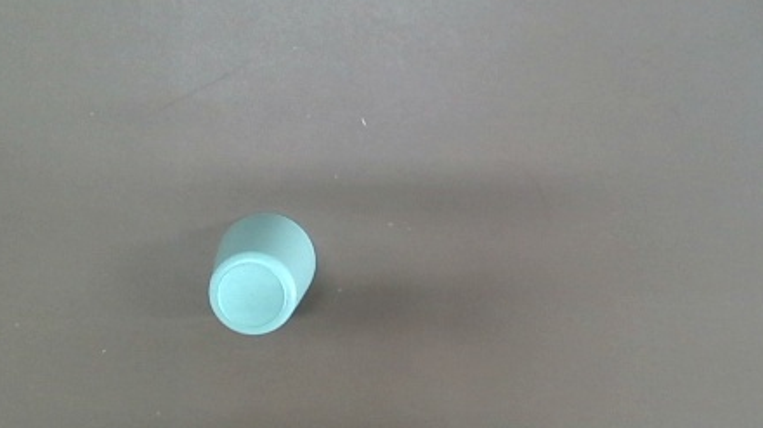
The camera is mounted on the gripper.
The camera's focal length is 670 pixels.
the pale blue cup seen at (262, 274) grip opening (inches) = 2.4
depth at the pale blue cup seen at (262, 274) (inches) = 16.8
